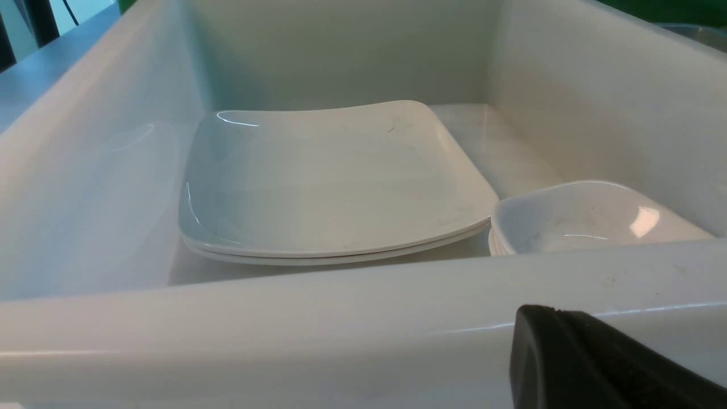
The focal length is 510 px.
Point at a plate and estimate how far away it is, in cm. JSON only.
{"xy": [339, 182], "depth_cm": 43.0}
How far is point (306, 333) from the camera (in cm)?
12.6
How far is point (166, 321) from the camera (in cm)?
12.9
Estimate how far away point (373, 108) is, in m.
0.537
